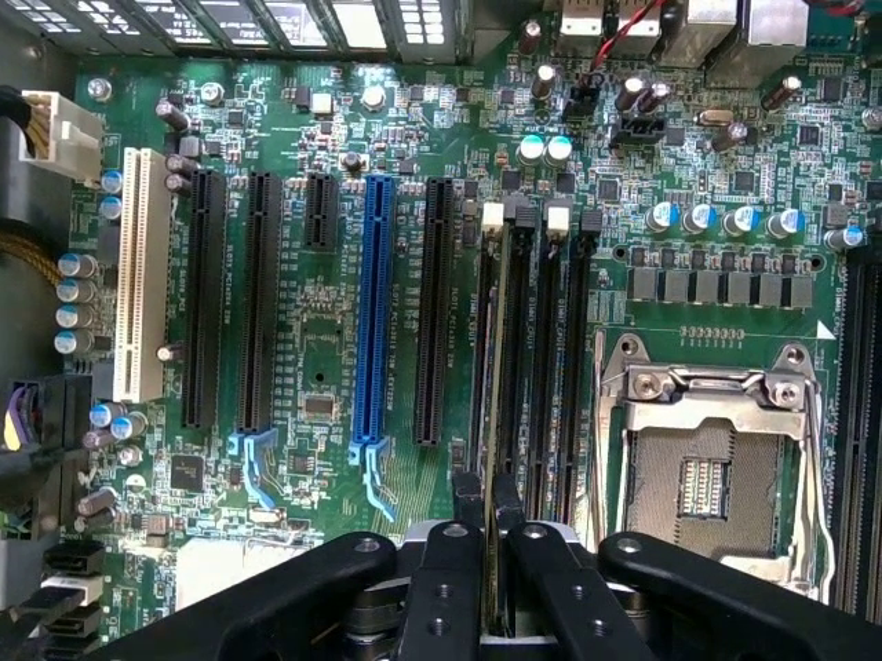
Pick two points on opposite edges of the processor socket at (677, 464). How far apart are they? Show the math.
True span: about 7.6 cm
Opposite edges: (593, 460), (820, 472)
Span in the image = sqrt((820 - 593)^2 + (472 - 460)^2) = 227 px
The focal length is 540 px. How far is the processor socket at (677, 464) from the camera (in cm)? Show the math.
Distance = focal length * true span / span in the image = 540 * 7.6 / 227 = 18.1 cm
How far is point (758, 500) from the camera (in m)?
0.18
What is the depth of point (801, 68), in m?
0.18
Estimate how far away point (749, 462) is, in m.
0.18
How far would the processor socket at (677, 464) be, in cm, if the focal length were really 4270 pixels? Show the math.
Distance = focal length * true span / span in the image = 4270 * 7.6 / 227 = 143.0 cm
